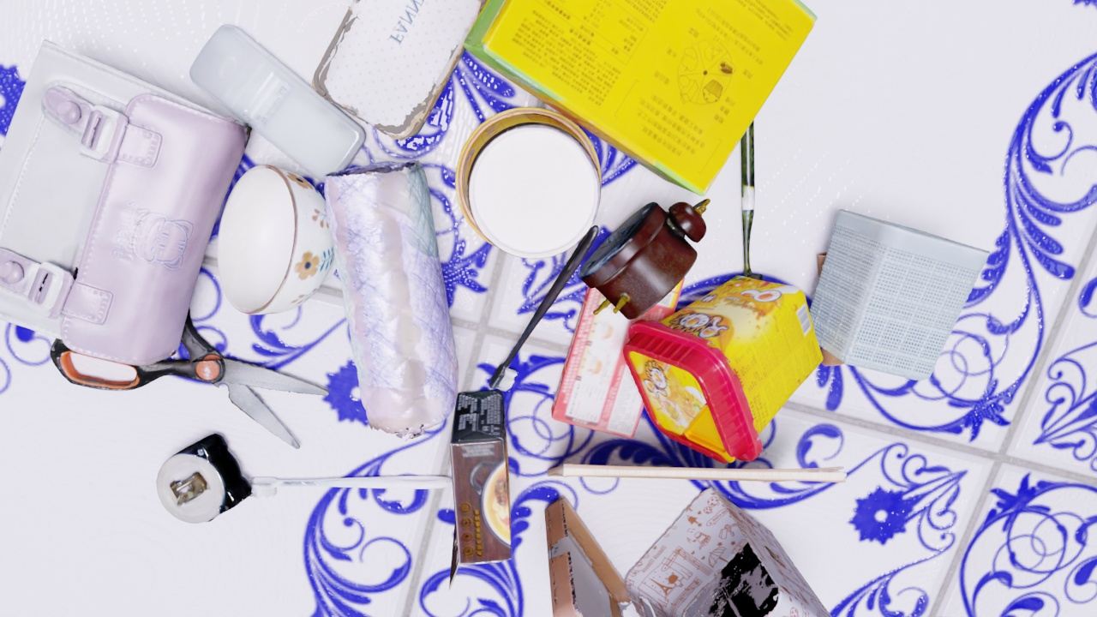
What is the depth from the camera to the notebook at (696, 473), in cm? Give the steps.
Edge pixels: (548, 471), (845, 475)
Real size parallel to the image plane ≈ 24.5 cm
Size in the image = √((845 − 548)² + (475 − 471)²) = 297 px
Focal length ≈ 790 px
Depth = focal length × real size / size in the image = 790 × 24.5 / 297 = 65.2 cm
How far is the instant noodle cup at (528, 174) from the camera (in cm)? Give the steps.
Edge pixels: (527, 107), (527, 258)
Real size parallel to the image plane ≈ 11.4 cm
Size in the image = 258 − 107 = 151 px
Depth = focal length × real size / size in the image = 790 × 11.4 / 151 = 59.6 cm
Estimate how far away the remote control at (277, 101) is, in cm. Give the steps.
Edge pixels: (205, 45), (351, 162)
Real size parallel to the image plane ≈ 14.6 cm
Size in the image = √((351 − 205)² + (162 − 45)²) = 187 px
Depth = focal length × real size / size in the image = 790 × 14.6 / 187 = 61.7 cm
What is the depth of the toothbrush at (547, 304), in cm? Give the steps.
Edge pixels: (597, 226), (490, 389)
Real size parallel to the image plane ≈ 15.9 cm
Size in the image = √((597 − 490)² + (389 − 226)²) = 195 px
Depth = focal length × real size / size in the image = 790 × 15.9 / 195 = 64.4 cm
